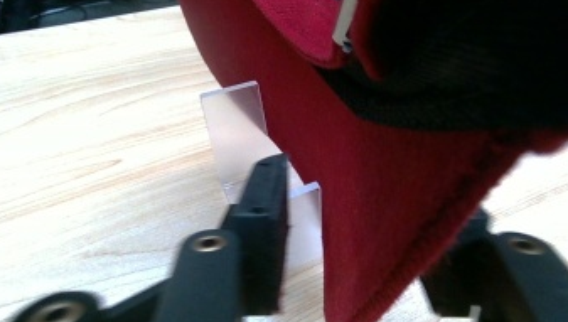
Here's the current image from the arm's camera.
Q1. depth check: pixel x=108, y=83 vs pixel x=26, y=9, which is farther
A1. pixel x=26, y=9

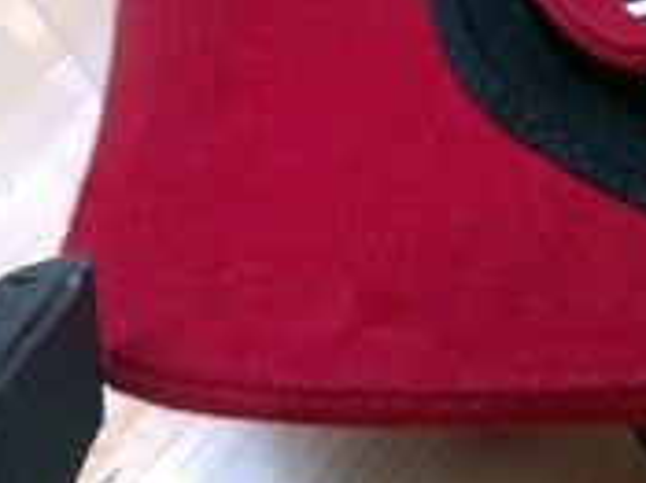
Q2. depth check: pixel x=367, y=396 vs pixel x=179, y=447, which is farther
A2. pixel x=179, y=447

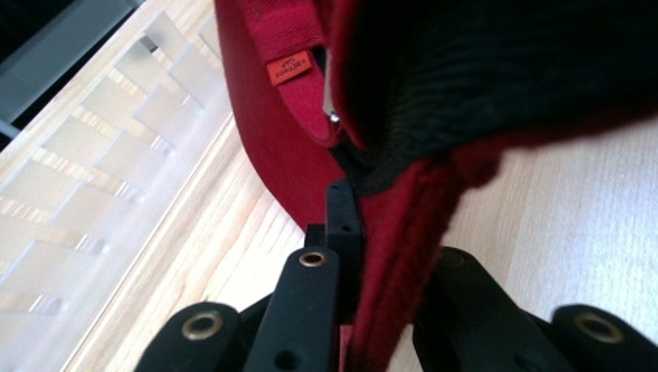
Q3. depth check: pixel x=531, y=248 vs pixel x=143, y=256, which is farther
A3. pixel x=143, y=256

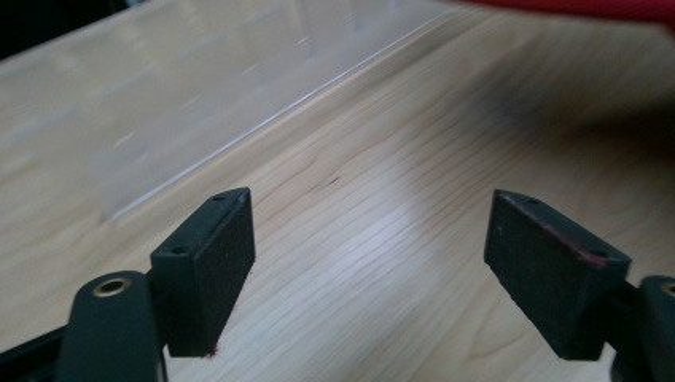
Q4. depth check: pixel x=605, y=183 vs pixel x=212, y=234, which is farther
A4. pixel x=605, y=183

